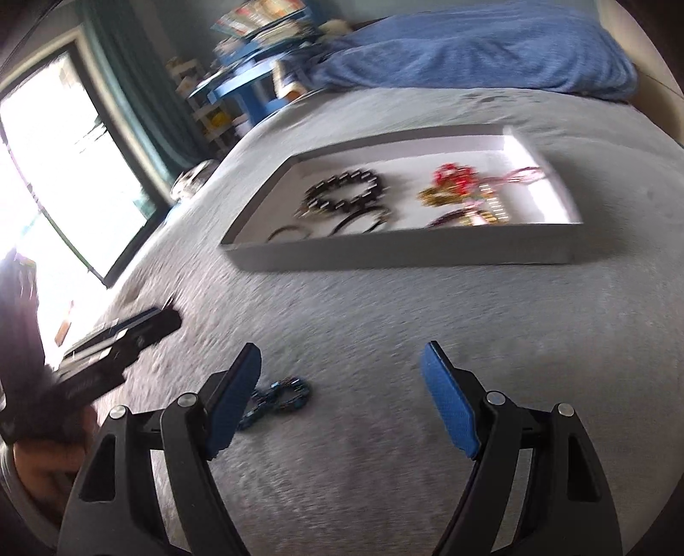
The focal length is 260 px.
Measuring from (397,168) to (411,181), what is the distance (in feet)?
0.129

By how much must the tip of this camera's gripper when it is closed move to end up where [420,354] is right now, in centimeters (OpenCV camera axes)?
(4.5, 0.6, 1.2)

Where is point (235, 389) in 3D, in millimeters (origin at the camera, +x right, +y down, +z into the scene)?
(-38, 40, 85)

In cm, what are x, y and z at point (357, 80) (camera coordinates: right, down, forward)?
(6.6, -71.9, 74.3)

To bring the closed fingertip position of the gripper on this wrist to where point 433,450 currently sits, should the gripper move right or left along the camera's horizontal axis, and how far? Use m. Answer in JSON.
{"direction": "right", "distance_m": 0.045}

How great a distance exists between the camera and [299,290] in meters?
0.207

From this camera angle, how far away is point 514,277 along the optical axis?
0.149 meters

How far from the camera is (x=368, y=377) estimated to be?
143 millimetres

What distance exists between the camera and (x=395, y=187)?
0.846 ft

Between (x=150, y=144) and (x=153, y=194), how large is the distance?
43.8cm

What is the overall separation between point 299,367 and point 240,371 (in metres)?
0.075

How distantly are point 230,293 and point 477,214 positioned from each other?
0.229m

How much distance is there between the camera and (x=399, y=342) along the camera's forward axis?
15.1cm

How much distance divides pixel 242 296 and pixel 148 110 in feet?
6.435

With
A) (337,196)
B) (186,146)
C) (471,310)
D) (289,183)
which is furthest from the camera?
(186,146)

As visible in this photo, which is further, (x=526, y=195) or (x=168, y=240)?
(x=168, y=240)

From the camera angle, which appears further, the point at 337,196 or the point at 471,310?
the point at 337,196

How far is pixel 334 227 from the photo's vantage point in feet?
0.811

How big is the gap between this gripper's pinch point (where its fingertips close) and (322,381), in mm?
34

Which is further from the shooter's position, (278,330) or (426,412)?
(278,330)

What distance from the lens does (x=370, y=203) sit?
0.822ft

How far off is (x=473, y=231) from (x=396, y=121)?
381 millimetres

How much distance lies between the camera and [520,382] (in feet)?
0.353

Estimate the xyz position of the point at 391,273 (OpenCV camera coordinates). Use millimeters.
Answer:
(38, -5, 187)

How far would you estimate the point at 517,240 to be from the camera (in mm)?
136

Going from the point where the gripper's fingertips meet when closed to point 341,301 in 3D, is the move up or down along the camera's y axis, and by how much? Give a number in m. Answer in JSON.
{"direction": "up", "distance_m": 0.022}

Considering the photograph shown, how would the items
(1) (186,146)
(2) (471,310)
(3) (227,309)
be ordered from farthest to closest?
(1) (186,146), (3) (227,309), (2) (471,310)
